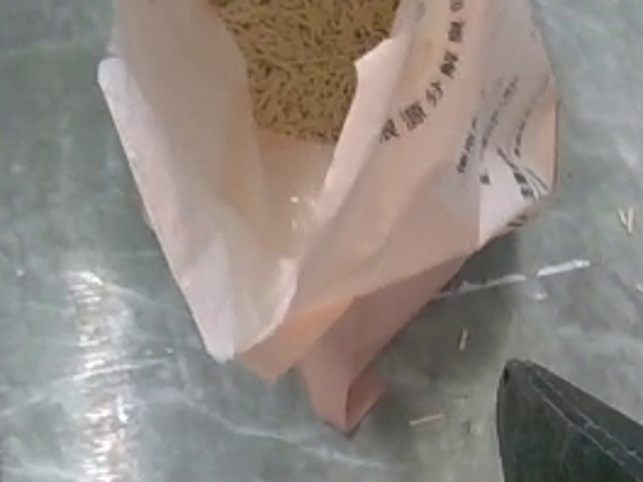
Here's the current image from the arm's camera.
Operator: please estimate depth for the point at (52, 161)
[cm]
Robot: 36.5 cm
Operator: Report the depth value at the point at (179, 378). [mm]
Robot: 327 mm
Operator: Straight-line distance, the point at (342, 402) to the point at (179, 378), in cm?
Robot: 5.8 cm
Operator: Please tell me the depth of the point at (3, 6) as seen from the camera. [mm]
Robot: 398 mm
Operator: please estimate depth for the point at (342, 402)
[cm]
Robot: 31.1 cm
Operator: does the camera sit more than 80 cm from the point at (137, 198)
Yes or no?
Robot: no
